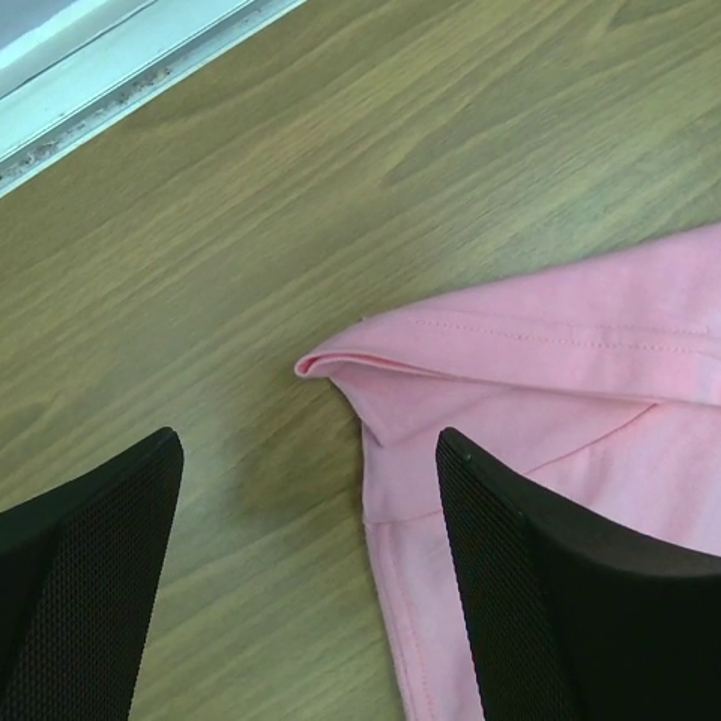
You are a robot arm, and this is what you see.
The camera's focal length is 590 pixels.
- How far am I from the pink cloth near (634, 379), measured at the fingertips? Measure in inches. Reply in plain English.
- From the fingertips, the distance to the pink cloth near (634, 379) comes to 5.3 inches.
